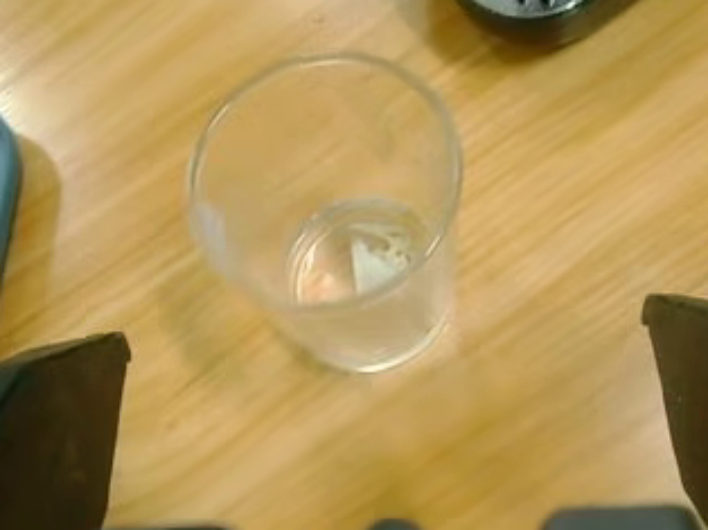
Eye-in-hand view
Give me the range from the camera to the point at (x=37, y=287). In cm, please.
about 27.9 cm

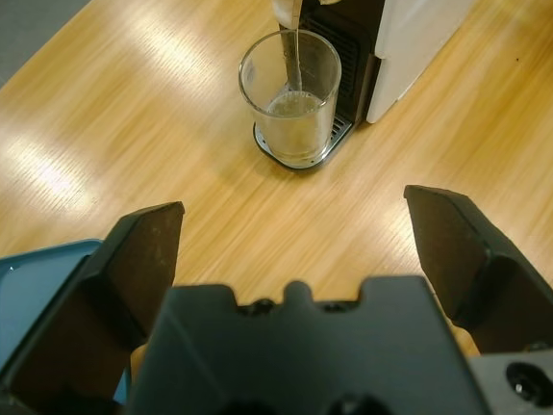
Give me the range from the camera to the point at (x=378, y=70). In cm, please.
about 22.7 cm

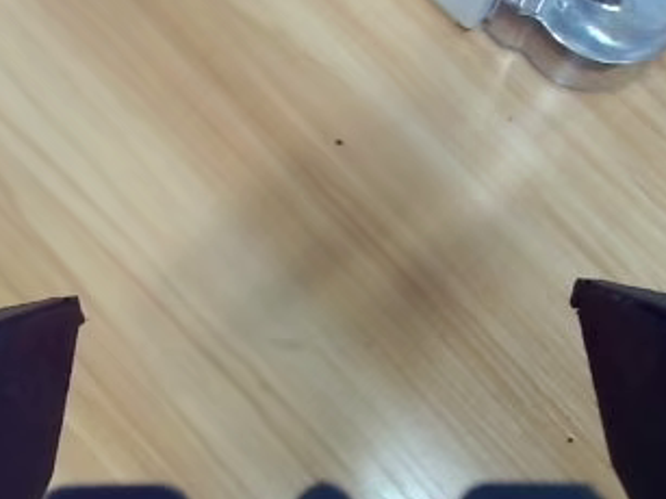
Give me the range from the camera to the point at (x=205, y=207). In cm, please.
about 28.4 cm

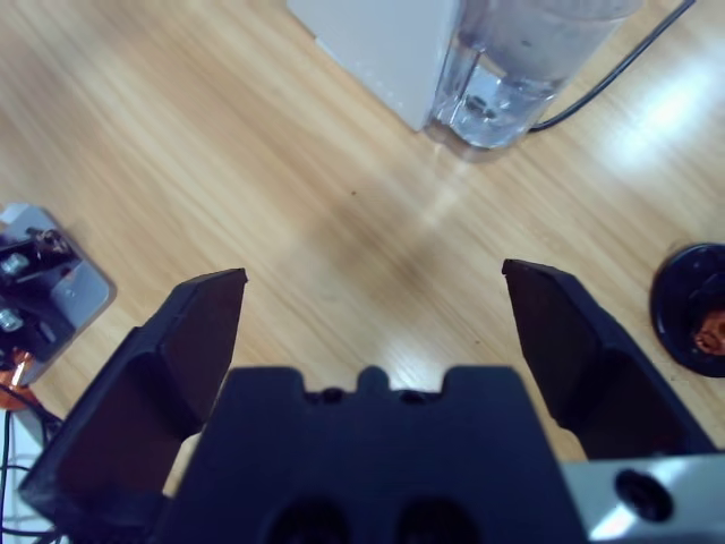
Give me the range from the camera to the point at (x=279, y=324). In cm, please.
about 27.4 cm

